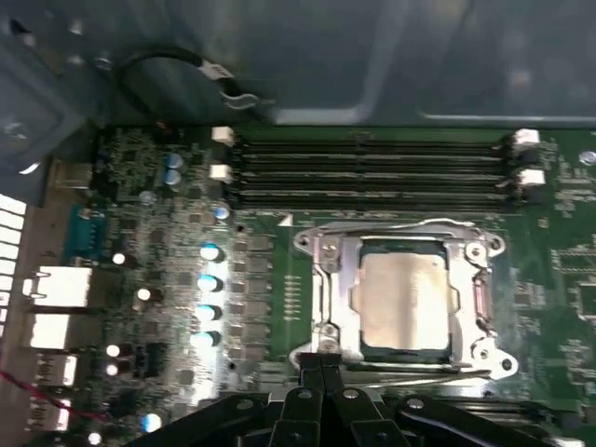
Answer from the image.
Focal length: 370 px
Compare the depth of point column 324, row 23 and point column 535, row 101; which is closer to the camera? point column 324, row 23
Work out how far point column 380, row 95 is from the camera's viewpoint. Give it in m. Just the number. 0.174
Find how much deeper point column 344, row 196 is than point column 155, row 65 in this image. Give it in m. Just the number. 0.034
Along the viewing direction, how far away is point column 534, row 342? Give it in m. Just the number. 0.170
What's the range from the camera to point column 107, row 172? Give it in m. Just the number. 0.192
Taking depth into account, what's the distance between point column 380, row 95 and point column 324, row 23? Give it in m. Just the number. 0.051
Give the 3D distance separating point column 344, row 196 and point column 155, row 65. Give it in m. Just the number. 0.104
